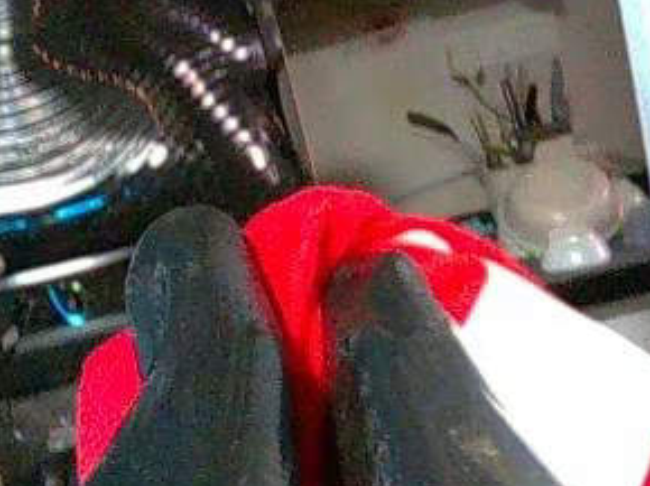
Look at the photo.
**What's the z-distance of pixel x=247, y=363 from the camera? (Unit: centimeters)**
7.1

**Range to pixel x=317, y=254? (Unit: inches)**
3.7

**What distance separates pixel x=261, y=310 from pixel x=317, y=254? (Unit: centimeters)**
1.6

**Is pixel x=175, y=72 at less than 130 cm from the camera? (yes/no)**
yes

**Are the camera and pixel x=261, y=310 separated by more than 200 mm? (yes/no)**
no

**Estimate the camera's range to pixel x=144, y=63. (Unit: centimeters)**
77.7

